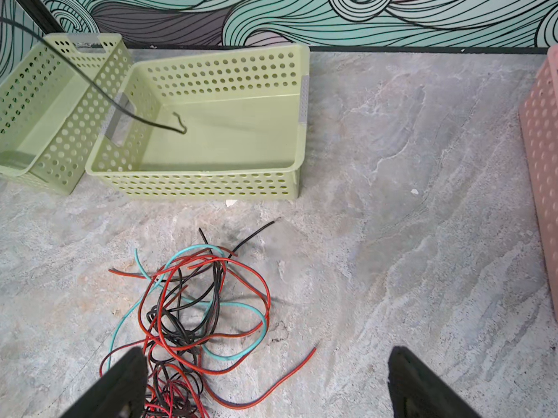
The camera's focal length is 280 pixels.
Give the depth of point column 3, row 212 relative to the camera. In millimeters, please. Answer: 460 millimeters
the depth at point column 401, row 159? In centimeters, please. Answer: 40.6 centimeters
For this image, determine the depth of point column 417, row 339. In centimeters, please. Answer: 31.0 centimeters
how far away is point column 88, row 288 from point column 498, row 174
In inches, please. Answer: 22.1 inches
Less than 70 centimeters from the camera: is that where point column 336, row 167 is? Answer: Yes
